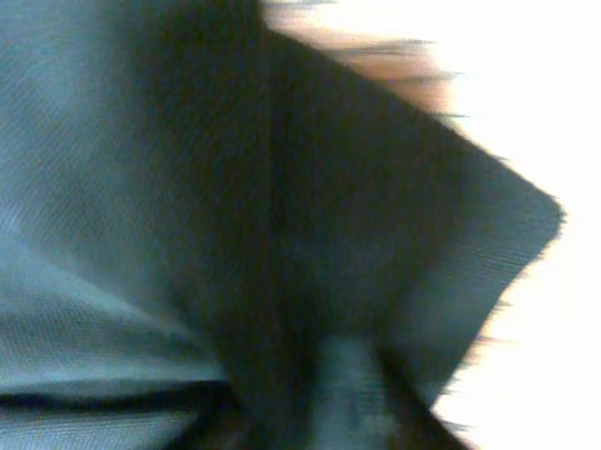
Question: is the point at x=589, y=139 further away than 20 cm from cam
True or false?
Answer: False.

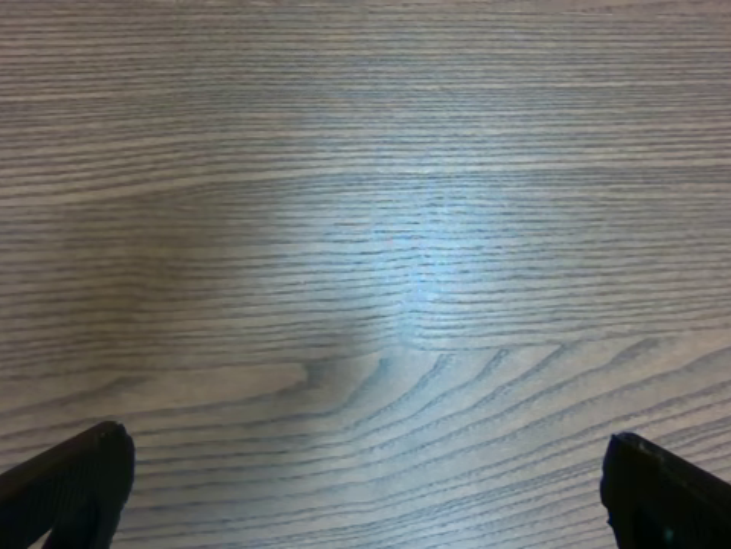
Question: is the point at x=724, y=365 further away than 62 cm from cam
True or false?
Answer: False.

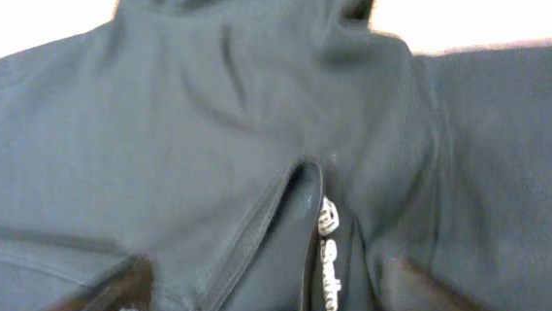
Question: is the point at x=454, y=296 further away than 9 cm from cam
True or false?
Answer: False.

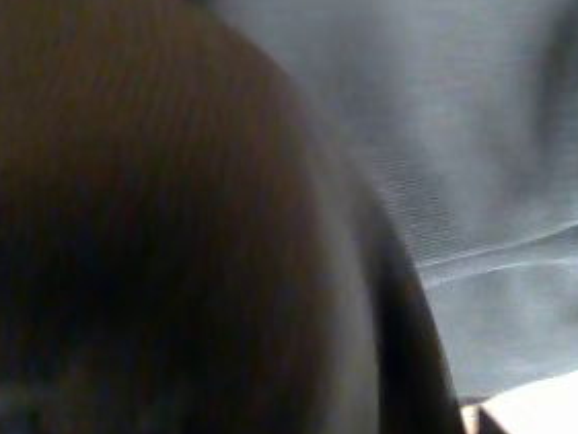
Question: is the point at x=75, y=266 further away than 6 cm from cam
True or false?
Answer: True.

